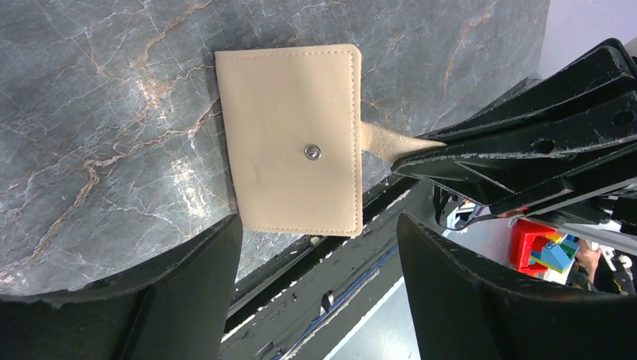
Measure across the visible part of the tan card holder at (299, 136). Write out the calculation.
Real span ≈ 10.2 cm
Opposite edges: (325, 46), (336, 234)
Apparent span = sqrt((336 - 325)^2 + (234 - 46)^2) = 188 px
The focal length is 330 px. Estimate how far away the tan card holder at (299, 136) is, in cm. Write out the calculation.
Depth = focal length * real span / apparent span = 330 * 10.2 / 188 = 17.9 cm
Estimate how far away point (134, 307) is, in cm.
6.3
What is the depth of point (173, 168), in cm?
17.2
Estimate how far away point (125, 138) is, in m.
0.152
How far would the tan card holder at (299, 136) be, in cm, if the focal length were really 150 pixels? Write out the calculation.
Depth = focal length * real span / apparent span = 150 * 10.2 / 188 = 8.1 cm
